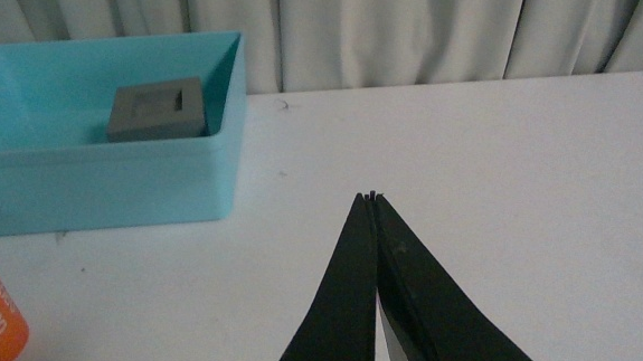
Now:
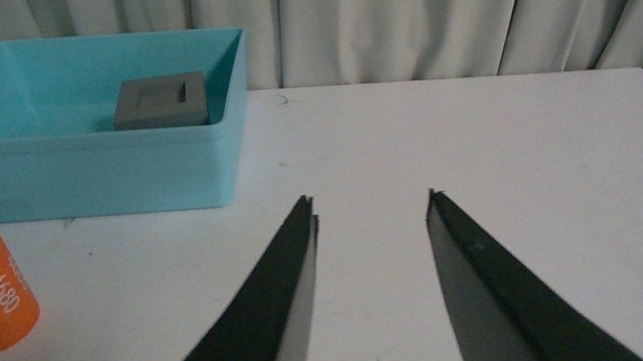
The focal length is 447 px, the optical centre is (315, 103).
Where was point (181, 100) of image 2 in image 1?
[178, 108]
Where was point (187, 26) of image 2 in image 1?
[184, 28]
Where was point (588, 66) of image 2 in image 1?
[597, 70]
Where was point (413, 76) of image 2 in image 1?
[416, 80]
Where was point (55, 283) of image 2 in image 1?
[46, 302]
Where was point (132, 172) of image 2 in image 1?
[126, 185]
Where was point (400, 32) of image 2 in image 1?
[404, 36]
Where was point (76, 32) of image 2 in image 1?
[70, 35]
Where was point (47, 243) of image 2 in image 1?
[38, 258]
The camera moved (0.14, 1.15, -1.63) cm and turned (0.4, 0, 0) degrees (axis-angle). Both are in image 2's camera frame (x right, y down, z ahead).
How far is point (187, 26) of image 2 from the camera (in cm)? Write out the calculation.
Match in image 1: (184, 28)
Lens distortion: small
Corrected for the turn = (184, 28) rotated by (-0.4, 0, 0) degrees = (184, 31)
Parallax in y = 31 - 26 = 5 px, too small to triangulate
Depth by eye ≈ 59.1 cm
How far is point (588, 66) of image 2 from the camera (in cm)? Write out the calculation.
Match in image 1: (597, 70)
Lens distortion: small
Corrected for the turn = (597, 70) rotated by (-0.4, 0, 0) degrees = (597, 73)
Parallax in x = 597 - 588 = 9 px, too small to triangulate
Depth by eye ≈ 66.8 cm
